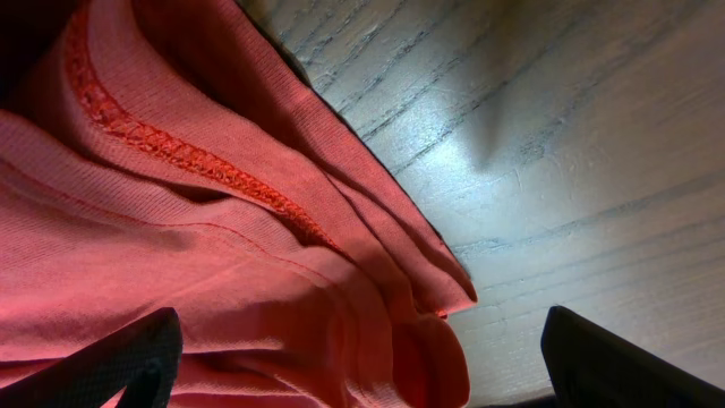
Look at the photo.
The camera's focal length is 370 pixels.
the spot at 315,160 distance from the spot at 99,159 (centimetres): 4.8
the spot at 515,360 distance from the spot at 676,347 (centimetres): 8.1
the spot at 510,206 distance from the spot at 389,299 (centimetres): 5.1
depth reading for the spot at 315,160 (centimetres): 9.8
